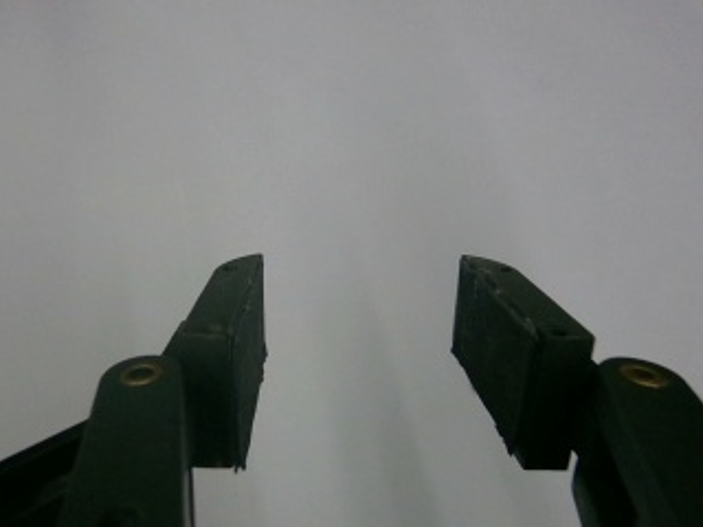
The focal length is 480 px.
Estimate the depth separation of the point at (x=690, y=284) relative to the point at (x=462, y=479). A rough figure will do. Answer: 5 cm
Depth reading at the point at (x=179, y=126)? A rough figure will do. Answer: 27 cm
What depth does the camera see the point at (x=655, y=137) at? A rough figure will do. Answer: 30 cm
